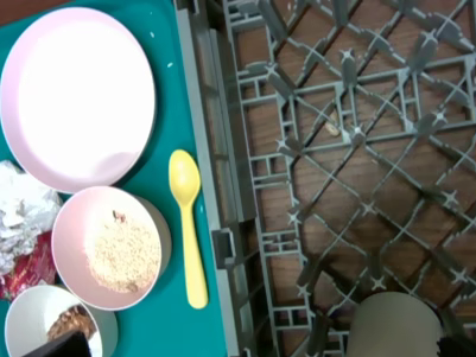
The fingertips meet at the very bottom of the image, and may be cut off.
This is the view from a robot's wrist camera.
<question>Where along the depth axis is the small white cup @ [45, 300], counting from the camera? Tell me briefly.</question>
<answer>Close to 16.4 inches.</answer>
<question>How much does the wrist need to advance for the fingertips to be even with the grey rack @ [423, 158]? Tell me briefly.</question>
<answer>9.7 inches from the fingertips.</answer>
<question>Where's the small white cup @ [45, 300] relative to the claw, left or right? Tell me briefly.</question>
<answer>Confirmed: left.</answer>
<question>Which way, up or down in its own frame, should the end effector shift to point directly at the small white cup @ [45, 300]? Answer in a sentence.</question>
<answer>It's down in the gripper's frame.</answer>
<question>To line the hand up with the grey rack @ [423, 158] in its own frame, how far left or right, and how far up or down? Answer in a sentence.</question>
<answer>Move 5.3 inches to the right and 0.9 inches down.</answer>
